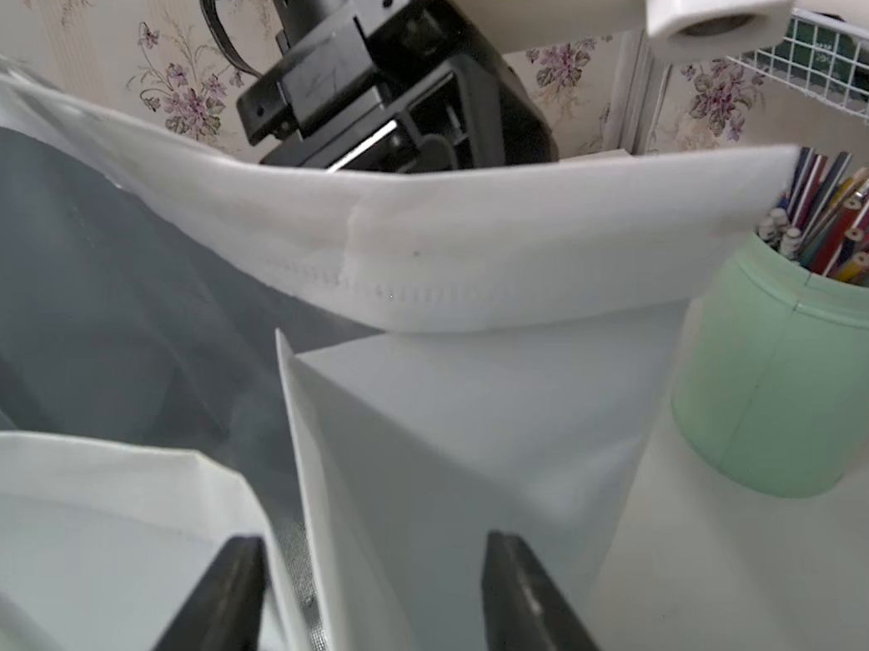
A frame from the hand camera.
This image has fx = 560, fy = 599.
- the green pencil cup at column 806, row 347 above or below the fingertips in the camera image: above
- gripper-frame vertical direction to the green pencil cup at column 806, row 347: down
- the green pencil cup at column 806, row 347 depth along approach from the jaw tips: 18.5 centimeters
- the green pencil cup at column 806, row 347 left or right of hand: right
